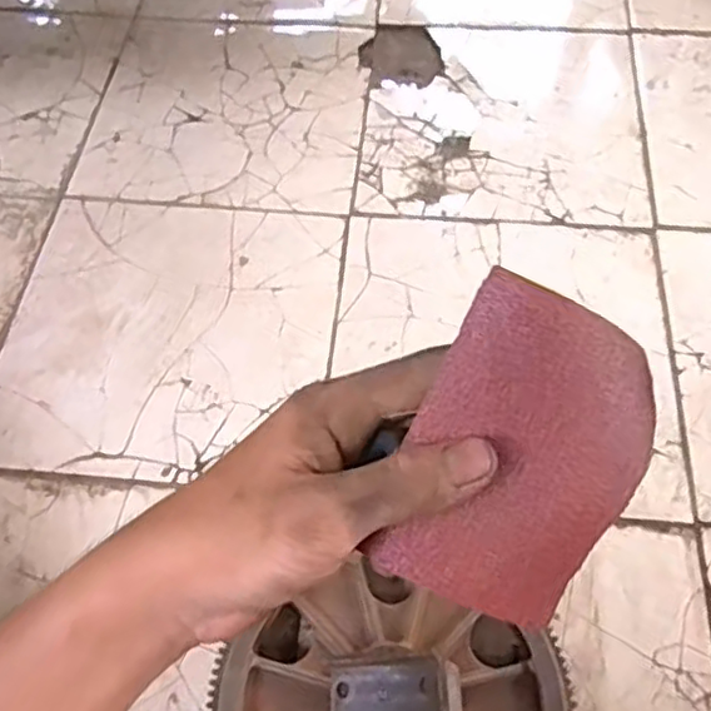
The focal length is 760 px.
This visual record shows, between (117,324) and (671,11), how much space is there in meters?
0.989

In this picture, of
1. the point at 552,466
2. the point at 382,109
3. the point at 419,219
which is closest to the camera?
the point at 552,466

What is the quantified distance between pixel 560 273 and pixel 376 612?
0.490 meters

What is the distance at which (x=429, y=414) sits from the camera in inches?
9.39

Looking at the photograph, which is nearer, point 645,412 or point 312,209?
point 645,412

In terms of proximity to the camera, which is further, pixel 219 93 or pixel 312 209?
pixel 219 93

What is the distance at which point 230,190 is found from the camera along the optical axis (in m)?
1.065

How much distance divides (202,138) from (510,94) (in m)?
0.464

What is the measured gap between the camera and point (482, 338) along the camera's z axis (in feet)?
0.770

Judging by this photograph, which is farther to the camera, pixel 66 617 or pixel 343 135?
pixel 343 135

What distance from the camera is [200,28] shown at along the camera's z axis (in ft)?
4.108

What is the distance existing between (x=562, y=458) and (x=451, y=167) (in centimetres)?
89.3

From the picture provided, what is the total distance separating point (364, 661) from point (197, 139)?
78.6 centimetres

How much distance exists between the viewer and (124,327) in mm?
940

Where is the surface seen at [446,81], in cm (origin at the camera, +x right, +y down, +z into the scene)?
(14.0, -42.1, 116.5)

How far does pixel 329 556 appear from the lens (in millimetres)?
220

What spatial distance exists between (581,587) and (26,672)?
629 millimetres

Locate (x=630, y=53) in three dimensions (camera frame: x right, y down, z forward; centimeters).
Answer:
(42.6, -46.9, 117.4)

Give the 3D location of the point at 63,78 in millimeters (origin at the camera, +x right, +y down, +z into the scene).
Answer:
(-463, -439, 1198)

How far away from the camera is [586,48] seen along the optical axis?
118.6cm

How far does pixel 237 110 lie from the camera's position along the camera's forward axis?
3.779 ft

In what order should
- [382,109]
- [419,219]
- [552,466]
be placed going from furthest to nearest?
[382,109] > [419,219] > [552,466]

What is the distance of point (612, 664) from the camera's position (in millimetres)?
725
